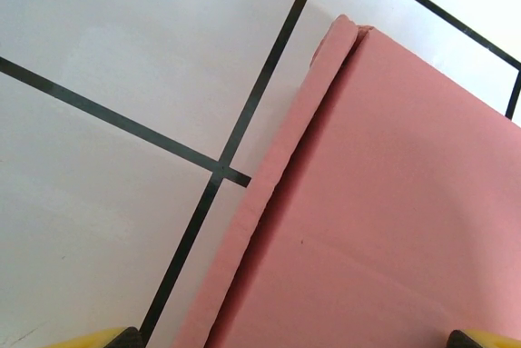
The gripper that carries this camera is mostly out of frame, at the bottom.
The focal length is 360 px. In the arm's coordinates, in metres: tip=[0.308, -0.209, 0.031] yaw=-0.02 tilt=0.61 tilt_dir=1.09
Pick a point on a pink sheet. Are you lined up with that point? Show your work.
Pink sheet: pixel (418, 221)
Where the gripper would land if lowered vertically: (294, 345)
Offset right in the picture ≈ 0.028 m
Offset up in the picture ≈ 0.032 m
Picture right, in the arm's axes = (cos(yaw), sin(yaw)) = (cos(-0.02), sin(-0.02)) = (1.000, -0.020)
Picture up, in the arm's axes = (-sin(yaw), cos(yaw)) = (0.020, 1.000)
Move = offset right × picture right + offset up × picture up = 0.028 × (1.000, -0.020) + 0.032 × (0.020, 1.000) = (0.029, 0.031) m
Target = tip + move = (0.308, -0.209) + (0.029, 0.031) = (0.337, -0.178) m
Length of the move = √(0.029² + 0.031²) = 0.042 m
Lined up (within 0.02 m)? 0.042 ≥ 0.02, so no
